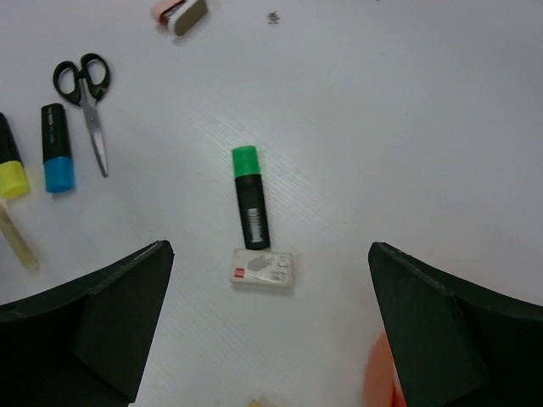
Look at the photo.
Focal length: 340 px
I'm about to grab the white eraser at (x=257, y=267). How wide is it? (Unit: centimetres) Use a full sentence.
The white eraser at (x=257, y=267) measures 3.0 cm across.
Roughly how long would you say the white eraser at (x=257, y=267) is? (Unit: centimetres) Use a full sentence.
End to end, the white eraser at (x=257, y=267) spans about 5.3 cm.
